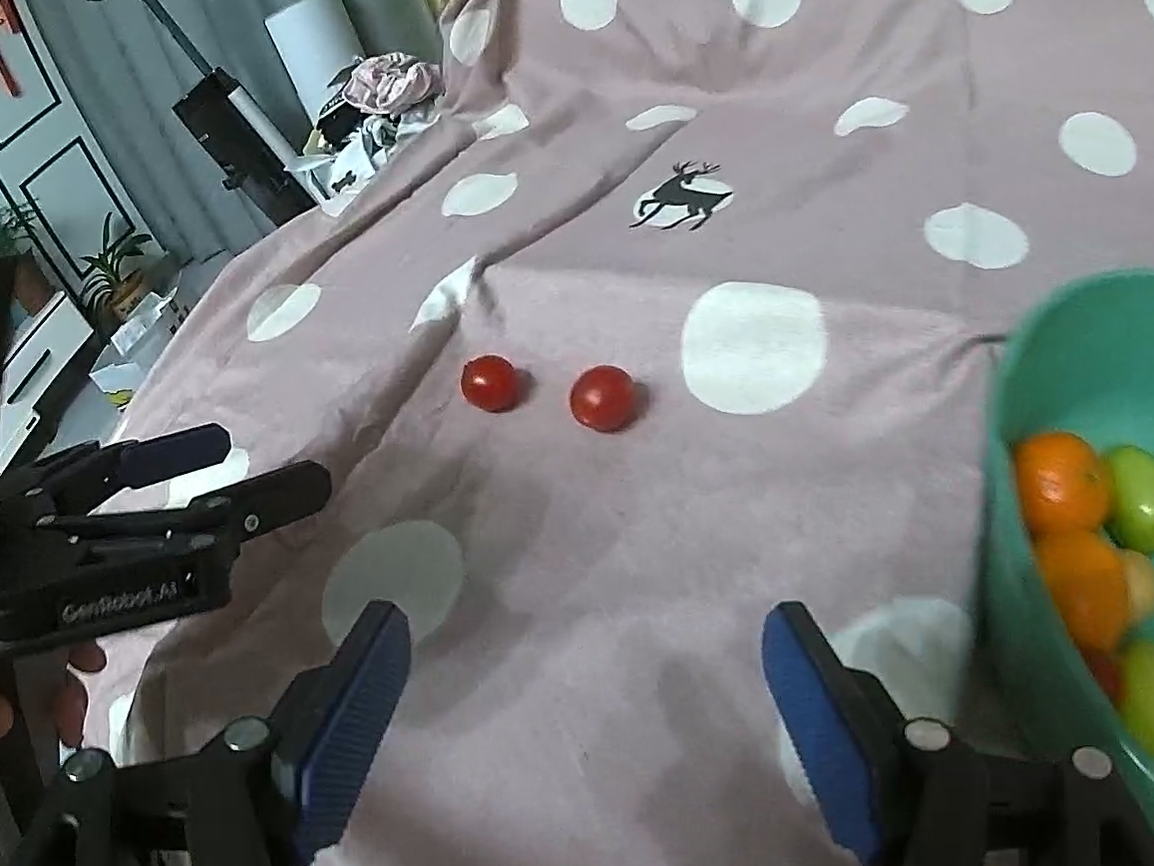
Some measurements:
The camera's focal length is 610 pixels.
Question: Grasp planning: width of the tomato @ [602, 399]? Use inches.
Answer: 1.2 inches

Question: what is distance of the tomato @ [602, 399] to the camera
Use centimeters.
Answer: 26.6 centimeters

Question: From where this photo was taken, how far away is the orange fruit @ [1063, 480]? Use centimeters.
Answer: 15.8 centimeters

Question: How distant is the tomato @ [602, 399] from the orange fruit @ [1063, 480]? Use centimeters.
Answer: 18.8 centimeters

